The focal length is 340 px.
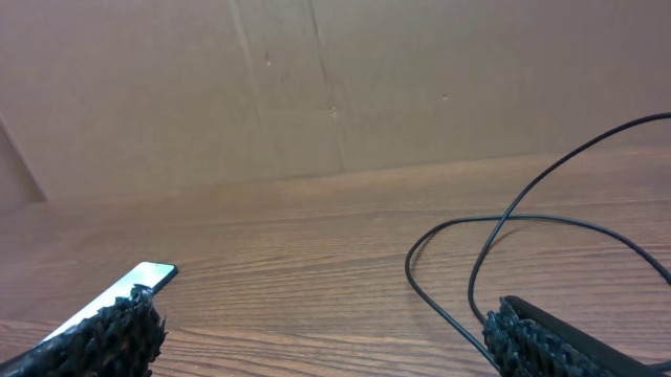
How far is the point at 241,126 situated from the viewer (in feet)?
2.177

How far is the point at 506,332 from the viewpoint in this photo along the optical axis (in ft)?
0.297

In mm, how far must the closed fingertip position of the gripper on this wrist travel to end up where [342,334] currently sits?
243

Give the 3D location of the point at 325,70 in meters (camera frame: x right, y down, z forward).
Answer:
(-0.012, -0.200, 0.583)

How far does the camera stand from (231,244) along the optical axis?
19.72 inches

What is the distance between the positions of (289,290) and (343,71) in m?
0.374

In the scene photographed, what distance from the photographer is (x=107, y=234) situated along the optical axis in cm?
62.8

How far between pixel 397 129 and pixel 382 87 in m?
0.077

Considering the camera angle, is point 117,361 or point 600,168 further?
point 600,168

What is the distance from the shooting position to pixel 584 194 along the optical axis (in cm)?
42.6

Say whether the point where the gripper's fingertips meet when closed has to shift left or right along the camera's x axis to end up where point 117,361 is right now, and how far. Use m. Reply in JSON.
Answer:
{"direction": "left", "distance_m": 0.049}

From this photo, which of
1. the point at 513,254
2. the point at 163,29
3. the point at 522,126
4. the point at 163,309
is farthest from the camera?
the point at 163,29

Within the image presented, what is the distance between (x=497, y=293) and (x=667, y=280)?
0.137 m

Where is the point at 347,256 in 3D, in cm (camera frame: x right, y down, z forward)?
(1.9, 8.5, 41.9)

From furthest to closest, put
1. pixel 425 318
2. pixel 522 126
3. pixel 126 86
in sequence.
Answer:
pixel 126 86
pixel 522 126
pixel 425 318

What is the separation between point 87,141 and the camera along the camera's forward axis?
2.531ft

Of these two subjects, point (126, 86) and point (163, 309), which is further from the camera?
point (126, 86)

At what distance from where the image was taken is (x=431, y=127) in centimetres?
58.1

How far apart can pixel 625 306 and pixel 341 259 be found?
0.269m

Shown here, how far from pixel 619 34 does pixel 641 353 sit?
0.436 metres

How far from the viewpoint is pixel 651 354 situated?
0.242 m

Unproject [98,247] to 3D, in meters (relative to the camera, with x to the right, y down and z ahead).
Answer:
(-0.407, 0.106, 0.586)

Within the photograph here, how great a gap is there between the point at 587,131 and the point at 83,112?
971mm

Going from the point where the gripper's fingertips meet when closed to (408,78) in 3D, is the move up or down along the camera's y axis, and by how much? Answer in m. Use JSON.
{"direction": "up", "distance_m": 0.214}

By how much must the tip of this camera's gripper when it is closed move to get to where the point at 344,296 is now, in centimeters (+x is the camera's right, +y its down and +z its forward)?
(1.3, 8.1, 26.2)

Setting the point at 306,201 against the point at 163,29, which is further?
the point at 163,29

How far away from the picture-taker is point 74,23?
2.137ft
